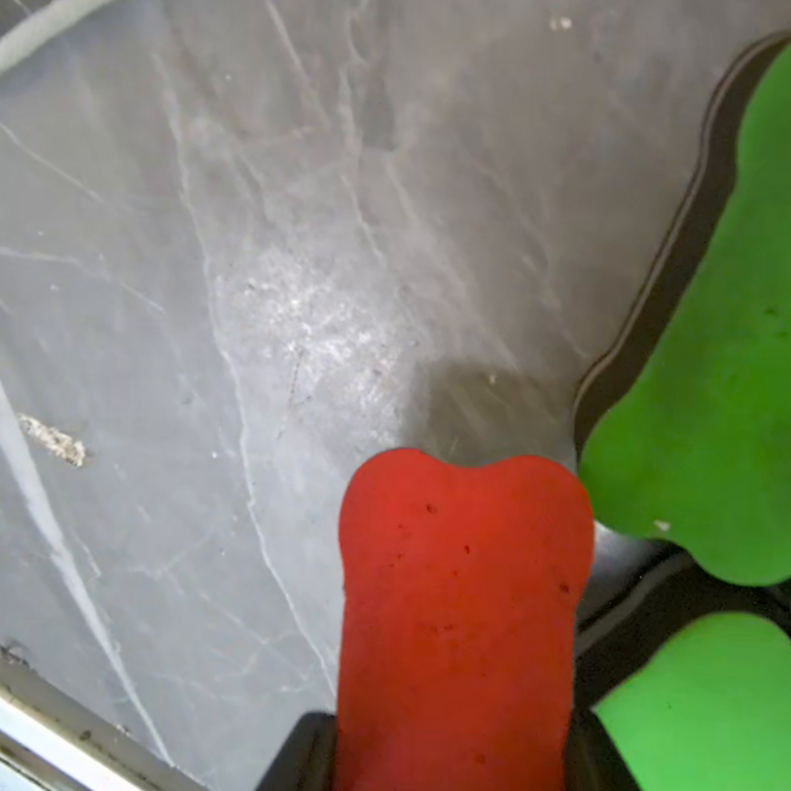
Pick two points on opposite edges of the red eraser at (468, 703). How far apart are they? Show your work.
Physical size ≈ 3.2 cm
Endpoints: (337, 699), (571, 707)
Size in pixels = sqrt((571 - 337)^2 + (707 - 699)^2) = 234 px
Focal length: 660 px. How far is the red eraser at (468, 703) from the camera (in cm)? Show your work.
Depth = focal length * physical size / size in pixels = 660 * 3.2 / 234 = 9.0 cm
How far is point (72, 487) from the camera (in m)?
0.138
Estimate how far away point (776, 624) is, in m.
0.107
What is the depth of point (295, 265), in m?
0.116
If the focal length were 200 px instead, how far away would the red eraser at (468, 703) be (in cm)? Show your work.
Depth = focal length * physical size / size in pixels = 200 * 3.2 / 234 = 2.7 cm
